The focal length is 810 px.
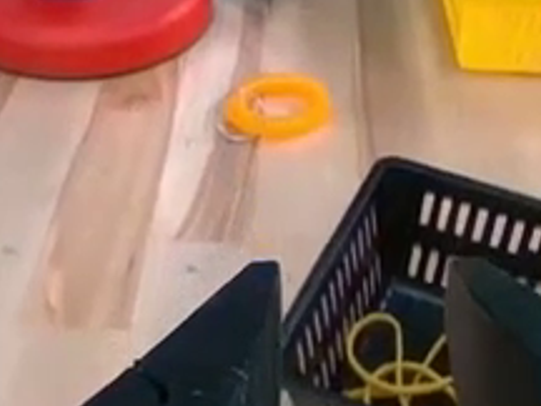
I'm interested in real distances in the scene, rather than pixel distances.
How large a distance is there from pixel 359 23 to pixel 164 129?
0.15 metres

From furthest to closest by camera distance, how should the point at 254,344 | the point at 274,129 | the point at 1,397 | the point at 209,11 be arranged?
the point at 209,11, the point at 274,129, the point at 1,397, the point at 254,344

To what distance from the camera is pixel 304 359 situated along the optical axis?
0.26 metres

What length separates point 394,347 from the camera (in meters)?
0.30

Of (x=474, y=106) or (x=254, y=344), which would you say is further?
(x=474, y=106)

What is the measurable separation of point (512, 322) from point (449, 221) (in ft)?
0.74

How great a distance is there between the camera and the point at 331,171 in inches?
15.06

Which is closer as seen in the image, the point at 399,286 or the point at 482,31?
the point at 399,286

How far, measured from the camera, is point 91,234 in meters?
0.35

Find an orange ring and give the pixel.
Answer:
[276, 106]

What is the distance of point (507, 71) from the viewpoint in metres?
0.45

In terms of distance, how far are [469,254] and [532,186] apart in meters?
0.09

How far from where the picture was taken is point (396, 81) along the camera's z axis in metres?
0.44

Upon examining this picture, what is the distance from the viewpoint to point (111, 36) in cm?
42.6

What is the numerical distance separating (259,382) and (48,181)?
310mm

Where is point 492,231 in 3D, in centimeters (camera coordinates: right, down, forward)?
(8.3, 1.1, 30.3)

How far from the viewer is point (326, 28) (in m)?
0.48

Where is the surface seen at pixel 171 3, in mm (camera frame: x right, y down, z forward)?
(-54, -110, 448)
